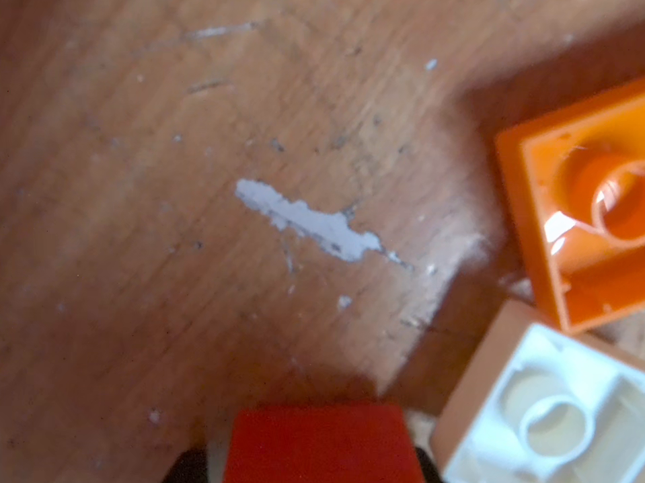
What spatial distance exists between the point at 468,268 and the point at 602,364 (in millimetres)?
27

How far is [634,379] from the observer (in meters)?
0.084

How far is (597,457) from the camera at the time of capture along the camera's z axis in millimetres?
90

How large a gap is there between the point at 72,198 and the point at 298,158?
0.041 meters

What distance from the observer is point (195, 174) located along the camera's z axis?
0.257ft

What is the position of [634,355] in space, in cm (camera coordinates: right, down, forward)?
(6.1, 2.1, 9.4)

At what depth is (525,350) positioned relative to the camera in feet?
0.269

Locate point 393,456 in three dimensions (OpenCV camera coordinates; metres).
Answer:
(0.012, 0.034, 0.079)

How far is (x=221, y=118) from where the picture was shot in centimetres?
7.6

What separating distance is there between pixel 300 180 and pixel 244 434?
1.76 inches

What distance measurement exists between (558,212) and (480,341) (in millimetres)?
28

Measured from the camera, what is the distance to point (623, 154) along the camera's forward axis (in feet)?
0.241

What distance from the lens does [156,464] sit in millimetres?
95

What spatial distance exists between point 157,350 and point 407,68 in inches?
2.64

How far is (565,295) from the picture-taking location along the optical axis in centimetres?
8.0

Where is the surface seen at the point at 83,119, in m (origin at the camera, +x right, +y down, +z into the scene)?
(-0.041, -0.020, 0.074)

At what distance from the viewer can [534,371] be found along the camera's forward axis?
8.5 centimetres
